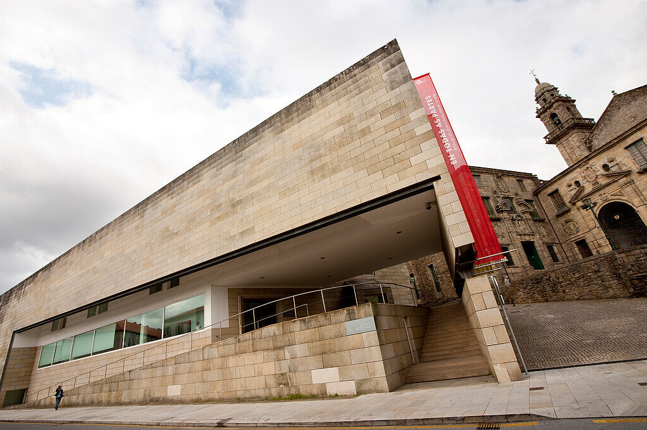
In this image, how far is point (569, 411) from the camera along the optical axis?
4.58 m

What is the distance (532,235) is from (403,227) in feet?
71.2

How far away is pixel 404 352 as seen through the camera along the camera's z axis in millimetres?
10095

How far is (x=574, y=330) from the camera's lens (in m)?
11.0

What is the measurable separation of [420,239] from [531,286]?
11.0m

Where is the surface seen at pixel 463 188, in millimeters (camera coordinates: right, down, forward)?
(3989, -783, 8715)

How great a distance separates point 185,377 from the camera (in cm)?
1208

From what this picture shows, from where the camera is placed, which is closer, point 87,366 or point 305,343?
point 305,343

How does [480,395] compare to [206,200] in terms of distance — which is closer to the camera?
[480,395]

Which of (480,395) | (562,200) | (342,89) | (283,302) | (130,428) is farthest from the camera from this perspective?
(562,200)

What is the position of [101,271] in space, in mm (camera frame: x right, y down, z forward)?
(-13796, 3514, 18578)

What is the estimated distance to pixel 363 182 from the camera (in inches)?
409

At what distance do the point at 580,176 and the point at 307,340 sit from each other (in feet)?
94.4

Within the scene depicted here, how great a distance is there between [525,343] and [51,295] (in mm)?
29089

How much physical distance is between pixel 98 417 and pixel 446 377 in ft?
39.7

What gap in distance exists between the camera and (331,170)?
439 inches

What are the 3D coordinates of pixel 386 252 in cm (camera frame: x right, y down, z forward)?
(330, 193, 1600)

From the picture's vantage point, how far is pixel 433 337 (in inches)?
495

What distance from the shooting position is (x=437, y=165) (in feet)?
30.3

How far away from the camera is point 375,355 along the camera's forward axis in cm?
833

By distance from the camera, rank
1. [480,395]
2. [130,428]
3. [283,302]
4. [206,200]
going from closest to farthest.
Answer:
[480,395]
[130,428]
[206,200]
[283,302]

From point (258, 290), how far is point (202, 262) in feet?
14.3

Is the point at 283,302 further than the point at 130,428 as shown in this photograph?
Yes
